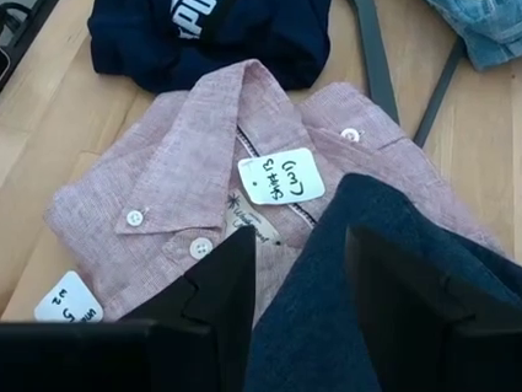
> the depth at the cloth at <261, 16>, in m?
0.323 meters.
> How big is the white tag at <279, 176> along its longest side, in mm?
48 millimeters.
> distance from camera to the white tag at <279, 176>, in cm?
24.8 centimeters.
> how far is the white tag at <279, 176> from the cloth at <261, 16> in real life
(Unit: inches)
5.9 inches.
